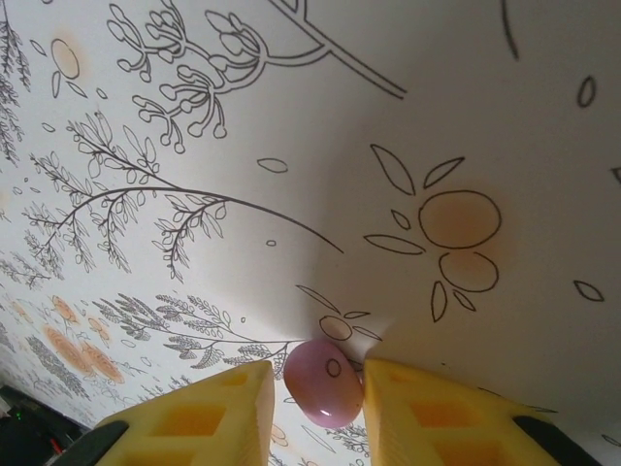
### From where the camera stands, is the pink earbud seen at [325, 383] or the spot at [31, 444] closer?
the pink earbud seen at [325, 383]

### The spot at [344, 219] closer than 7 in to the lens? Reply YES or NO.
YES

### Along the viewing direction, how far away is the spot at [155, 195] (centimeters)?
9.9 cm

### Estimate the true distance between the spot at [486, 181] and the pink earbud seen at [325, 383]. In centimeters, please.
5.9 cm

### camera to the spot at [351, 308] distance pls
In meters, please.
0.084 m

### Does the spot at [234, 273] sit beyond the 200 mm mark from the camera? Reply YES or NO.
NO

